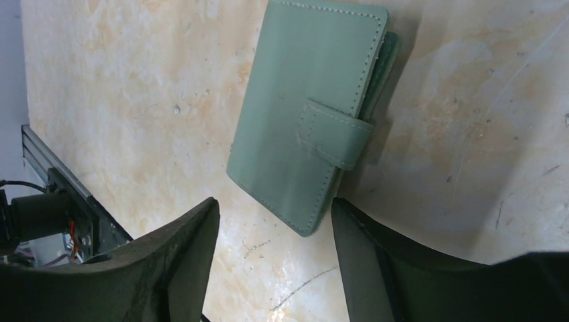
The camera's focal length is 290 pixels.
Pixel column 314, row 263 has a depth from the camera of 0.171 metres.
From the lens, pixel column 523, row 85 is about 0.103 metres away.
The distance separating pixel column 6, row 122 and pixel column 314, row 263 is roughly 0.713 metres.
Pixel column 60, row 33 lies at roughly 0.396 metres from the camera.
